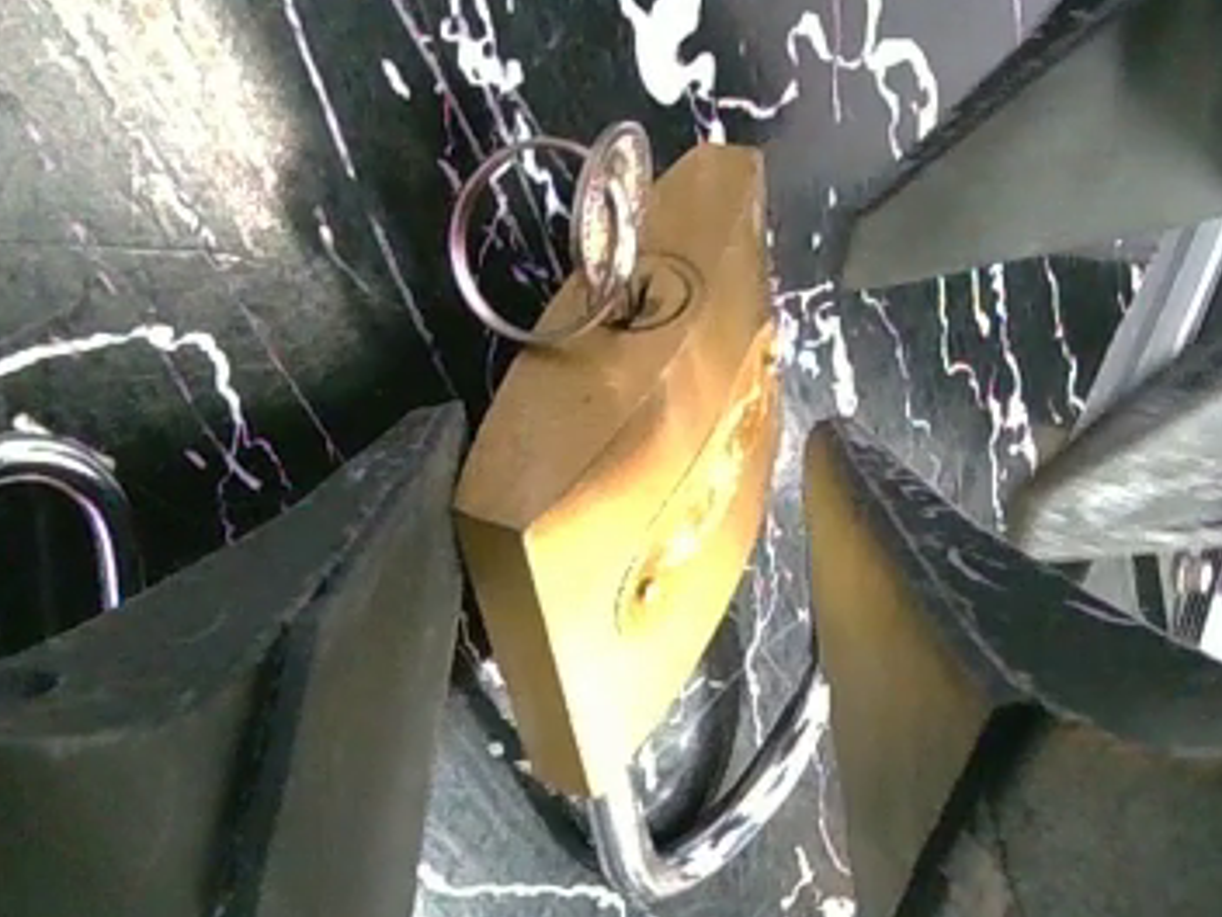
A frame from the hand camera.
longest extent of the small rectangular brass padlock ... 7.2 cm
depth reading for the small rectangular brass padlock ... 14.2 cm
